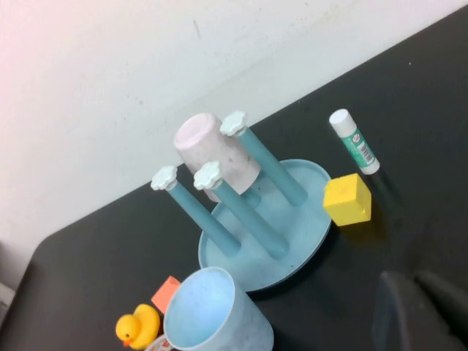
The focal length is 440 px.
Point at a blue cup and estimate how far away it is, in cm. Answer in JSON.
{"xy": [212, 316], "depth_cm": 38.4}
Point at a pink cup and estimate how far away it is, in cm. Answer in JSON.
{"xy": [200, 144], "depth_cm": 42.2}
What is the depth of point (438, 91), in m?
0.452
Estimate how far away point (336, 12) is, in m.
0.531
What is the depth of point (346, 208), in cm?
39.3
